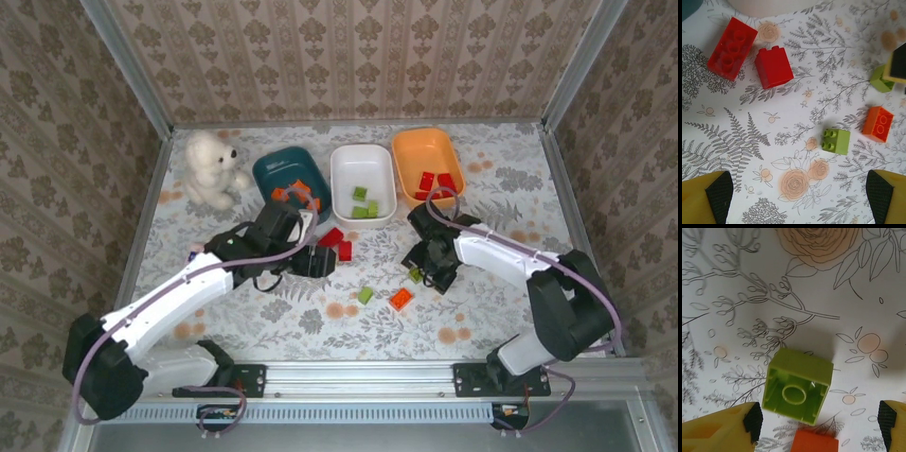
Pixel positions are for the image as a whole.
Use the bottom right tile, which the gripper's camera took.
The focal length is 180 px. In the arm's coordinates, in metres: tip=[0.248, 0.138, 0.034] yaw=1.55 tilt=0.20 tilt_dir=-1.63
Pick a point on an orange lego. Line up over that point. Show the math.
Orange lego: at (814, 443)
Spot straight below the gripper: (821, 405)
Gap right in the image ≈ -0.008 m
Gap up in the image ≈ -0.047 m
Image right, in the arm's axes = (cos(yaw), sin(yaw)) = (cos(1.55), sin(1.55)) = (0.021, 1.000)
Image up, in the arm's axes = (-sin(yaw), cos(yaw)) = (-1.000, 0.021)
Move = gap right × image right + gap up × image up = -0.008 × (0.021, 1.000) + (-0.047) × (-1.000, 0.021) = (0.047, -0.009) m
New position = tip + move = (0.248, 0.138) + (0.047, -0.009) = (0.295, 0.129) m
Distance to move = √(0.047² + (-0.009)²) = 0.048 m
Lined up before moving (within 0.02 m)? 0.048 ≥ 0.02, so no
